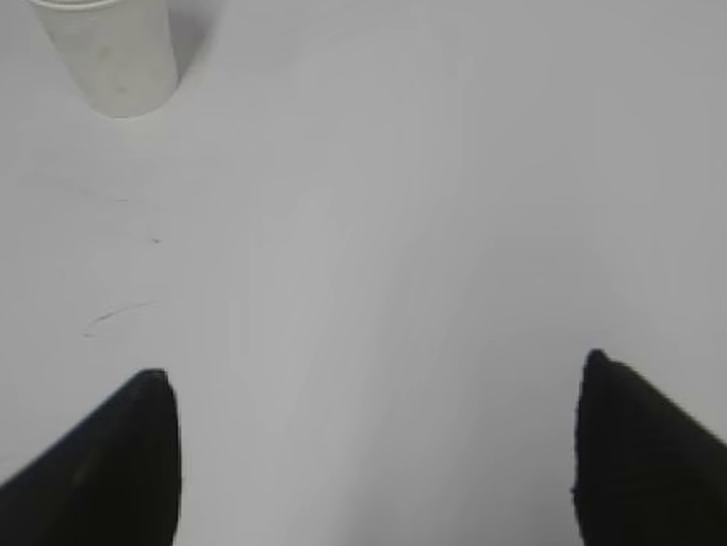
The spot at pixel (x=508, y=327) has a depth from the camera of 37.5 cm.
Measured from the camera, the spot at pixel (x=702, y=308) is 37.7 cm away.
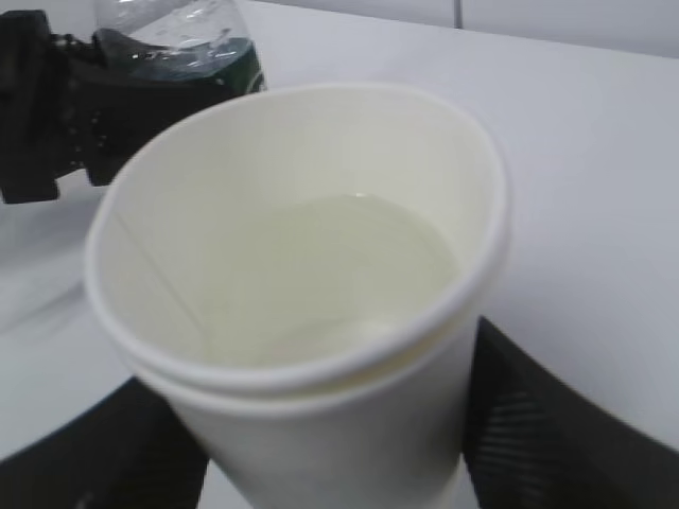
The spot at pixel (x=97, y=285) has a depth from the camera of 8.0 cm.
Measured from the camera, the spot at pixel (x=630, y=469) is 6.3 cm away.
